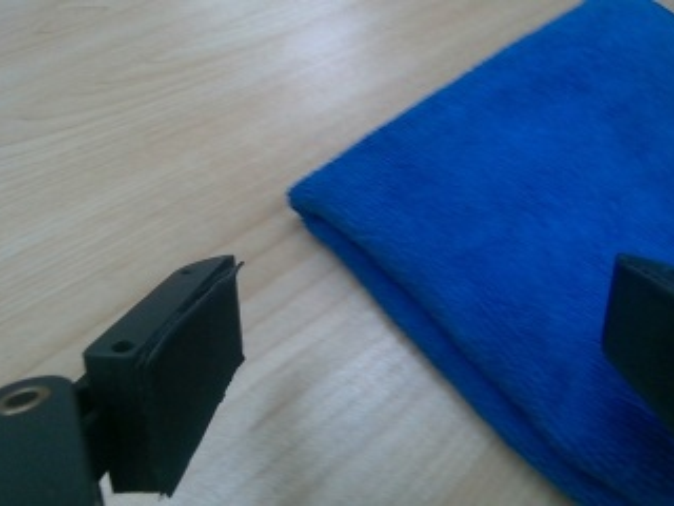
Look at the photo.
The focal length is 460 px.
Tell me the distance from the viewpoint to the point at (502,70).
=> 15.5 centimetres
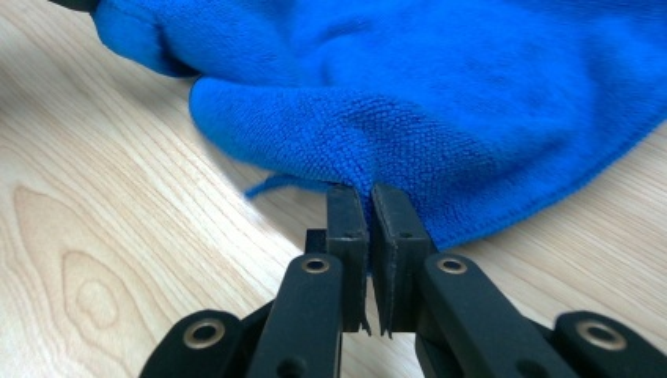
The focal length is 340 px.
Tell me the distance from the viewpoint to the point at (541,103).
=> 16.5 centimetres
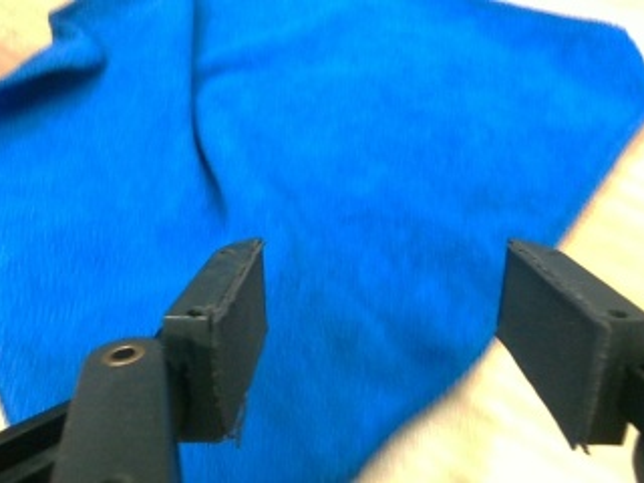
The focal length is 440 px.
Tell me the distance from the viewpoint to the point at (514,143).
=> 17.9 centimetres
